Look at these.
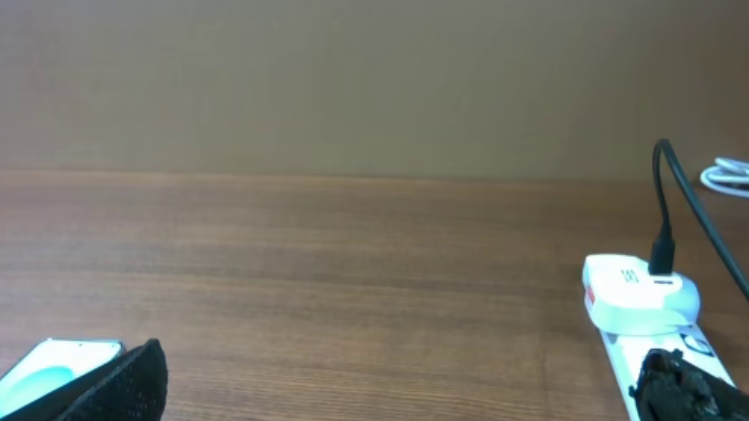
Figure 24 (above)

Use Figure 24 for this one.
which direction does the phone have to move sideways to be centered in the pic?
Right

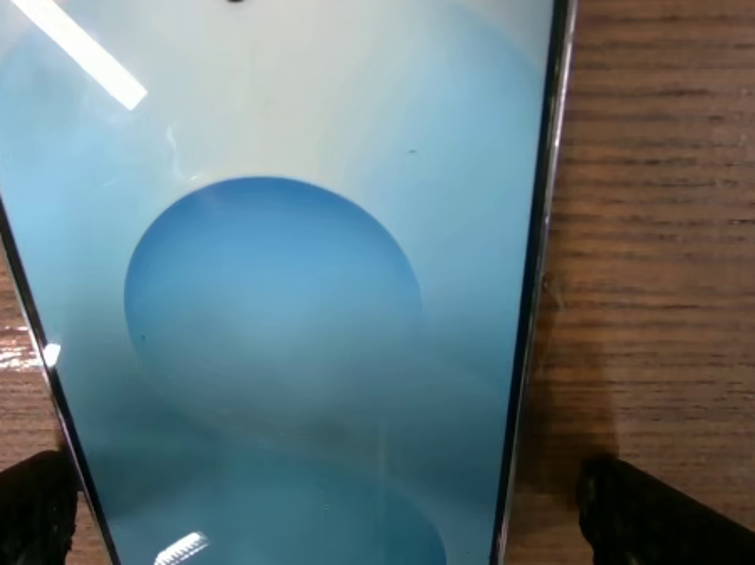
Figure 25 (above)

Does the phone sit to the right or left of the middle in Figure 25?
Left

